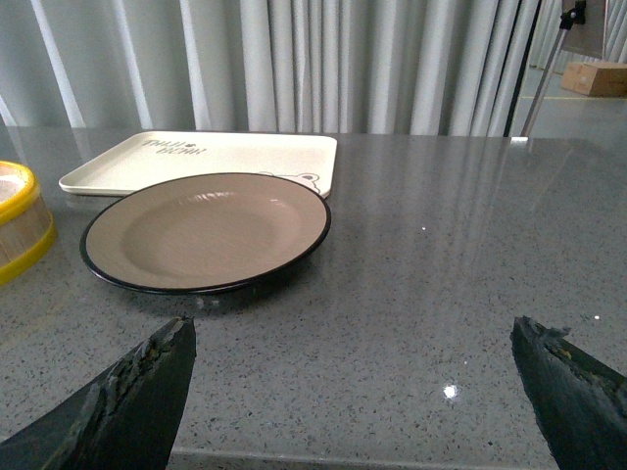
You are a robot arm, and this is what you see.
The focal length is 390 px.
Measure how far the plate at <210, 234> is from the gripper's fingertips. 12.4 in
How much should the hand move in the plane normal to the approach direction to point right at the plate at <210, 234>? left 4.5 in, then down 4.8 in
